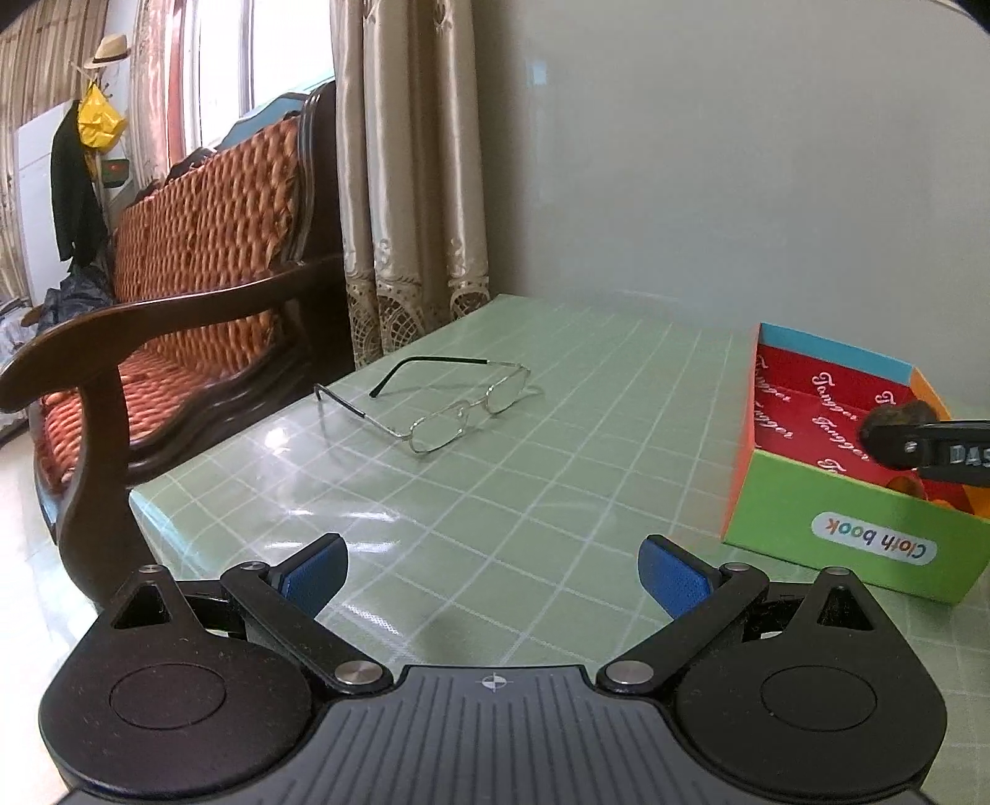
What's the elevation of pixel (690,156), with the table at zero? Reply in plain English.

Measured up from the table, pixel (690,156) is at 209 mm.

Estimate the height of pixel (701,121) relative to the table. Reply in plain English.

Measured up from the table, pixel (701,121) is at 258 mm.

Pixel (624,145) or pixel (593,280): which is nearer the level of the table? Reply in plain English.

The one that's lower is pixel (593,280).

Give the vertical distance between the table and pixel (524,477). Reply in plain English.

Relative to the table, the height of pixel (524,477) is 0 mm.

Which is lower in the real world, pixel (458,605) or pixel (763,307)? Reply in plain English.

Of pixel (458,605) and pixel (763,307), pixel (458,605) is lower.

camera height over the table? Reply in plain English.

The lens's height over the table is 161 mm.

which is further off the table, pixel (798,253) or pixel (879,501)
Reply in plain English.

Of pixel (798,253) and pixel (879,501), pixel (798,253) is higher.

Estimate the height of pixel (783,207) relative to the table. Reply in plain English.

Relative to the table, the height of pixel (783,207) is 163 mm.

